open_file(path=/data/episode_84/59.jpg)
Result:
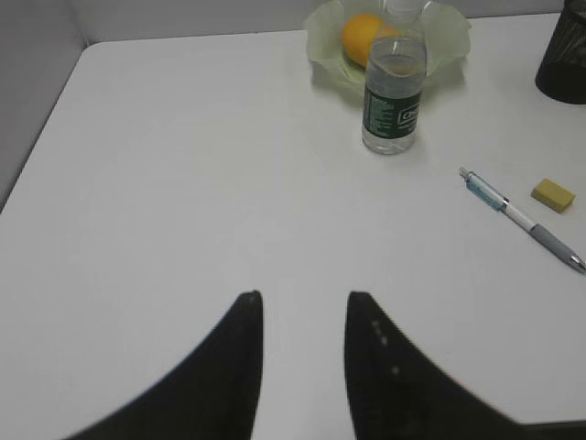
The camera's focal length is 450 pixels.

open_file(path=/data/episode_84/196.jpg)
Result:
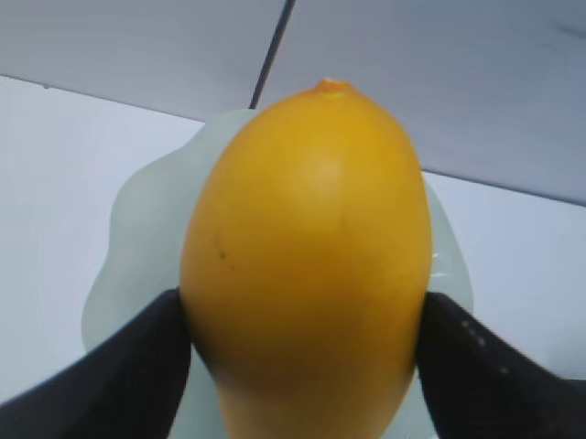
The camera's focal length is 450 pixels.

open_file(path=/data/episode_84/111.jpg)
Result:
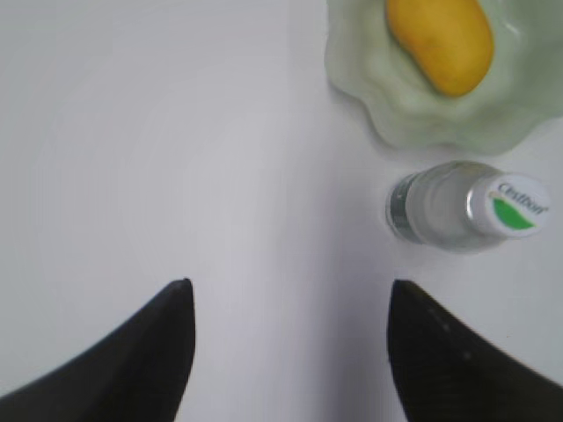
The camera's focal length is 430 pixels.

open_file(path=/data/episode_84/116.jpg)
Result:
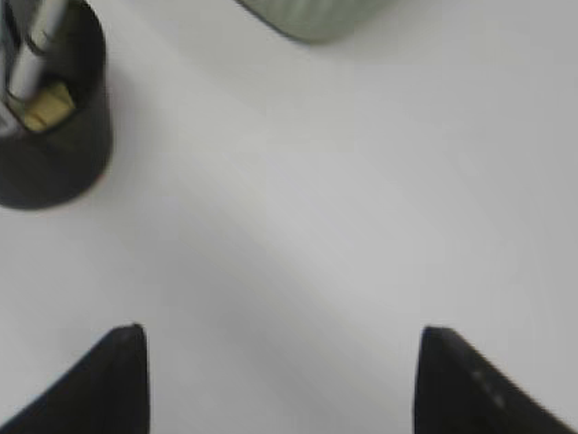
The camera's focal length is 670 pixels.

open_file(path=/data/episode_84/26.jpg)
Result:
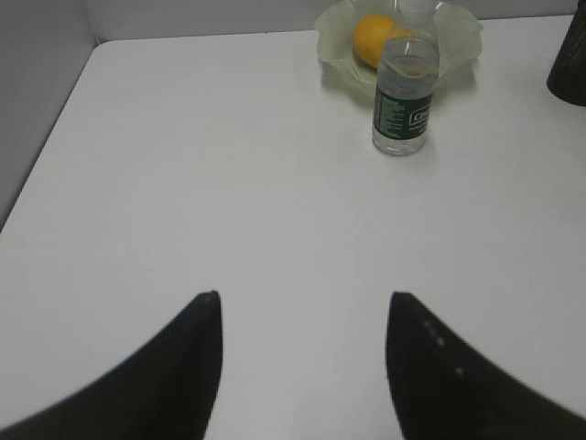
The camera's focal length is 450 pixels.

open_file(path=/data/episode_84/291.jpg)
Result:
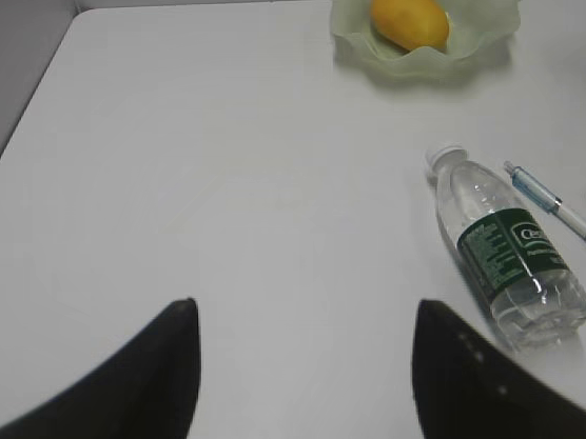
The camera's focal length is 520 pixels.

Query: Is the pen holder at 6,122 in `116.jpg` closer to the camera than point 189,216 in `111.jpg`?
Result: yes
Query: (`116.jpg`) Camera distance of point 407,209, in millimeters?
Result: 383 millimeters
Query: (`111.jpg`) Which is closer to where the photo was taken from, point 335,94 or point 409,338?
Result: point 409,338
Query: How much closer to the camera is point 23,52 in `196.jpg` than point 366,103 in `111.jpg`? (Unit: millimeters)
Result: 71 millimeters
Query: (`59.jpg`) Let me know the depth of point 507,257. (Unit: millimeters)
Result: 408 millimeters
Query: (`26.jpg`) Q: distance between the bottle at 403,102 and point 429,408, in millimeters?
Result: 395 millimeters
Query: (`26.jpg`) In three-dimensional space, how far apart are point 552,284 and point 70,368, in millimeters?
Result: 401 millimeters
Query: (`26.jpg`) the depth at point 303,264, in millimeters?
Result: 411 millimeters
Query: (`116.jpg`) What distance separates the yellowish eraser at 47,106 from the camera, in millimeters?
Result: 320 millimeters
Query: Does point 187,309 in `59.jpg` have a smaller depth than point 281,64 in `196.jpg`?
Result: no
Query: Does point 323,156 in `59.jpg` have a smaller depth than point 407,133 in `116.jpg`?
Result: no
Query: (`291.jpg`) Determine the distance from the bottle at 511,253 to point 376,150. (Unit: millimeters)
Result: 182 millimeters
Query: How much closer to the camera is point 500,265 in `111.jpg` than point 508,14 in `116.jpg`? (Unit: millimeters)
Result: 74 millimeters
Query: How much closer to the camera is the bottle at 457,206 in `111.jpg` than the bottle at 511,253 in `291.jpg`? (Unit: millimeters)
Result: 132 millimeters
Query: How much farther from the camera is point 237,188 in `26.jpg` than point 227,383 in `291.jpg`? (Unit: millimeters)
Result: 118 millimeters
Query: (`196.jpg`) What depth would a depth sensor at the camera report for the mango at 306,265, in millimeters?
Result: 88 millimeters
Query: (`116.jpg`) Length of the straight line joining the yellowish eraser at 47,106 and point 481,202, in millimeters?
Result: 242 millimeters
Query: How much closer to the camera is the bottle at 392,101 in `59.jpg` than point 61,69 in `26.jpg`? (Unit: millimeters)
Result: 148 millimeters
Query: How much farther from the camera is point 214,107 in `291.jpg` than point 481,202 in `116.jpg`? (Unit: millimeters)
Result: 156 millimeters
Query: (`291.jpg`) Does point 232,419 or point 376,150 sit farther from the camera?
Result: point 376,150
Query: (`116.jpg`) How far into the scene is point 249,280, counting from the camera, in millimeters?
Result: 352 millimeters
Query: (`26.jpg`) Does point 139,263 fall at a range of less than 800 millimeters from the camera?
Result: yes
